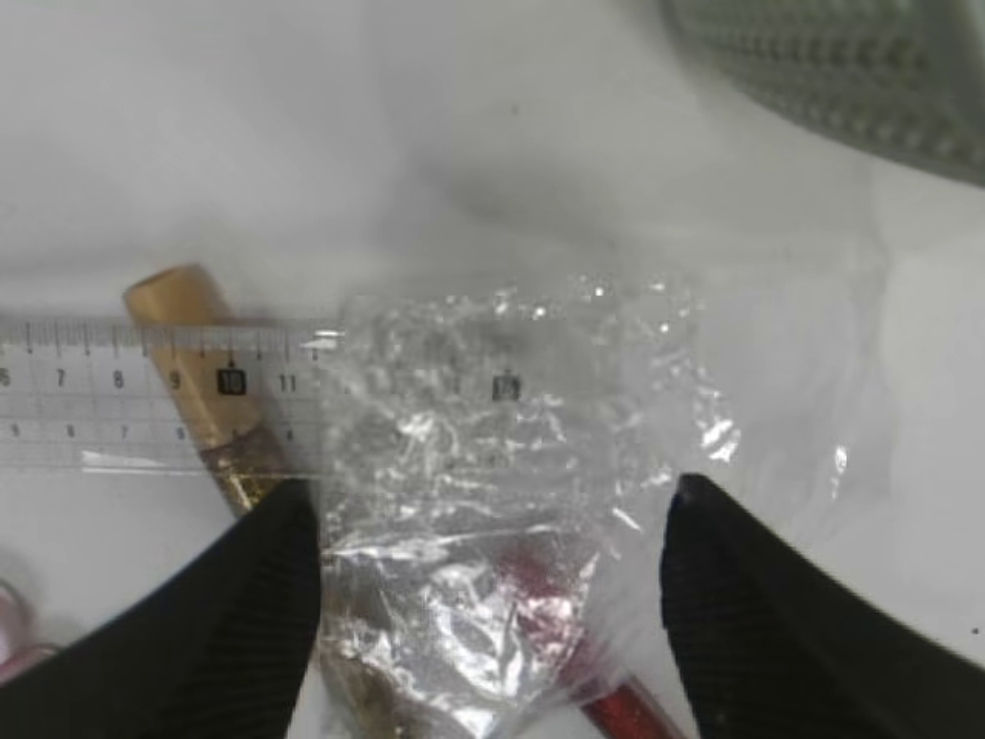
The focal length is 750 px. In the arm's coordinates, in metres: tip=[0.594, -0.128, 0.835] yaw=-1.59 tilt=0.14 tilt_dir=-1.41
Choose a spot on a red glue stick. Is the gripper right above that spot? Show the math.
Red glue stick: pixel (616, 712)
Going straight down, the gripper lands at: (468, 426)
Gap right in the image ≈ 0.036 m
Gap up in the image ≈ -0.082 m
Image right, in the arm's axes = (cos(yaw), sin(yaw)) = (cos(-1.59), sin(-1.59)) = (-0.019, -1.000)
Image up, in the arm's axes = (-sin(yaw), cos(yaw)) = (1.000, -0.019)
Move = gap right × image right + gap up × image up = 0.036 × (-0.019, -1.000) + (-0.082) × (1.000, -0.019) = (-0.083, -0.034) m
Target = tip + move = (0.594, -0.128) + (-0.083, -0.034) = (0.511, -0.162) m
Length of the move = √((-0.083)² + (-0.034)²) = 0.090 m
Lined up (within 0.02 m)? 0.090 ≥ 0.02, so no
